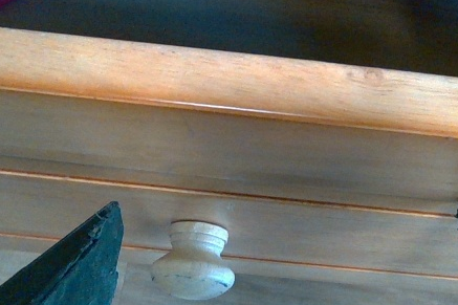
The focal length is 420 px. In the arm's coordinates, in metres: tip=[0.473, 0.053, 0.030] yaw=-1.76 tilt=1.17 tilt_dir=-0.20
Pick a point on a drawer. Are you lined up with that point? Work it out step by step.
Drawer: at (335, 166)
Going straight down, the gripper lands at: (284, 212)
Gap right in the image: about 0.008 m
Gap up in the image: about 0.000 m
Image right, in the arm's axes = (cos(yaw), sin(yaw)) = (cos(-1.76), sin(-1.76)) = (-0.188, -0.982)
Image up, in the arm's axes = (-sin(yaw), cos(yaw)) = (0.982, -0.188)
Move = gap right * image right + gap up * image up = 0.008 * (-0.188, -0.982) + 0.000 * (0.982, -0.188) = (-0.002, -0.008) m
Goal = tip + move = (0.473, 0.053) + (-0.002, -0.008) = (0.471, 0.045) m
Length of the move = sqrt((-0.002)^2 + (-0.008)^2) = 0.008 m
Lined up (within 0.02 m)? 0.008 < 0.02, so yes
